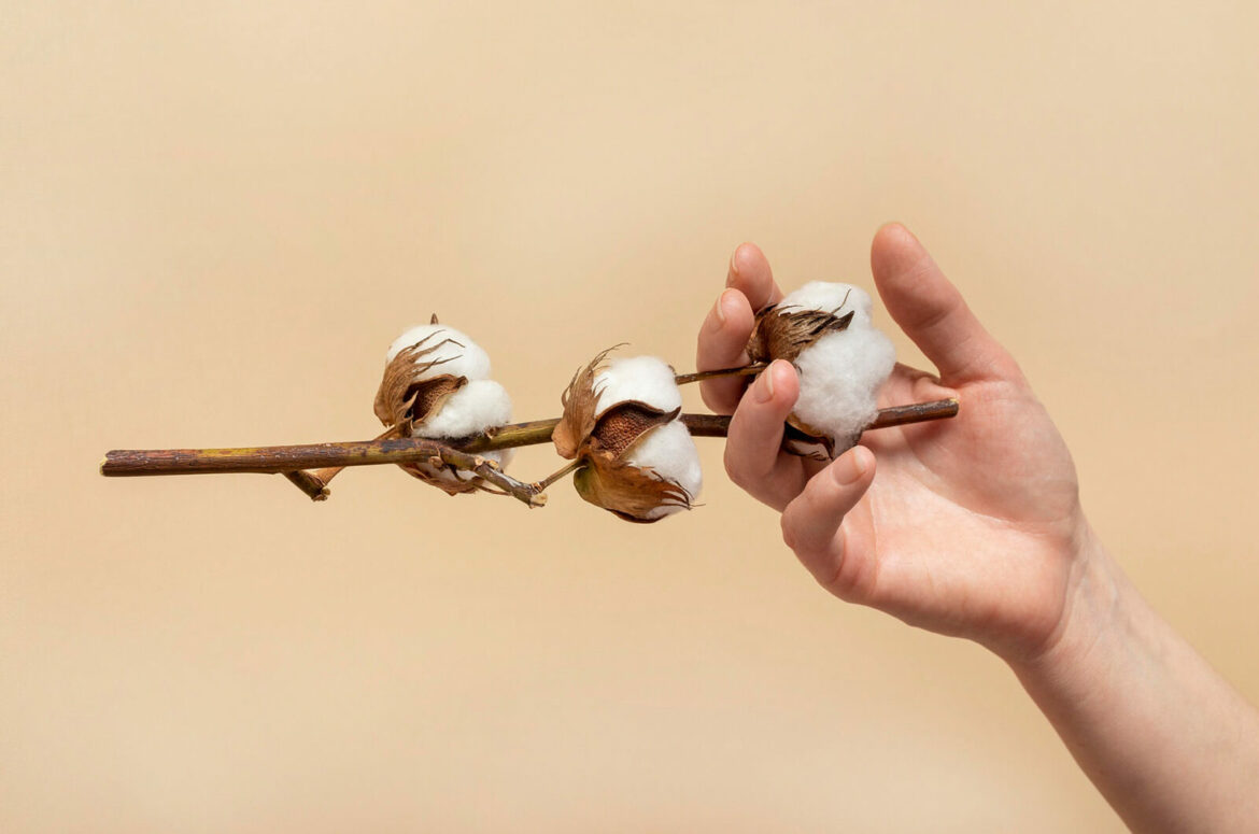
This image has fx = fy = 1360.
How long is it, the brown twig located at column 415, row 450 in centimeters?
26.0

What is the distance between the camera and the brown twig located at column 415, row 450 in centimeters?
41.3

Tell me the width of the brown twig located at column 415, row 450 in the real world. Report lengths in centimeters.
0.6

